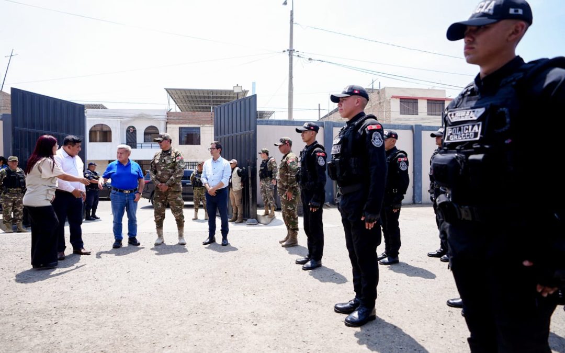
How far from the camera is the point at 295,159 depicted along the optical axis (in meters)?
5.71

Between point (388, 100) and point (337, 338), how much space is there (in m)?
32.3

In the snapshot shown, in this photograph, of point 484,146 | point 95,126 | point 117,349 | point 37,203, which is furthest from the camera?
point 95,126

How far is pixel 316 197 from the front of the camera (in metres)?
4.46

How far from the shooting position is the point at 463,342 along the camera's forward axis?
2.53 meters

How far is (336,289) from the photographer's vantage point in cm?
368

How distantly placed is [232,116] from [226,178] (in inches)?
150

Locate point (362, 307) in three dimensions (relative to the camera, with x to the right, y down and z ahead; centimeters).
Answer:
(71, 116, 285)

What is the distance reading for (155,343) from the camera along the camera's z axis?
8.29 ft

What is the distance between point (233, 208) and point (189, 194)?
483cm

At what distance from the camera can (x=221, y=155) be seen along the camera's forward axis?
10164 millimetres

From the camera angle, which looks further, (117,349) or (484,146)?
(117,349)

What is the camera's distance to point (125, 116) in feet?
84.8

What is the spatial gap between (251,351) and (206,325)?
1.99 ft

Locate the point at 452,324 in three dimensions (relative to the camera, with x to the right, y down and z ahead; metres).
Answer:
(1.50, 1.30, 2.84)

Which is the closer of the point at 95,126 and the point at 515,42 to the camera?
the point at 515,42

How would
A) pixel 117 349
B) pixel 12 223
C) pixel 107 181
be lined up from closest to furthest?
pixel 117 349, pixel 107 181, pixel 12 223

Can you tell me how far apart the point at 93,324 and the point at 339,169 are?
2.60 m

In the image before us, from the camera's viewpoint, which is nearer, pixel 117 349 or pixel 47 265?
pixel 117 349

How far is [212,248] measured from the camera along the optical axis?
5719mm

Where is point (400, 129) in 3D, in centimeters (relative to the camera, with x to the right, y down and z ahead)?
(487, -194, 1326)

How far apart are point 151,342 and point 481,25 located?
3.01 m

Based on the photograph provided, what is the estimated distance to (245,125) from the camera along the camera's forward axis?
8.95 m
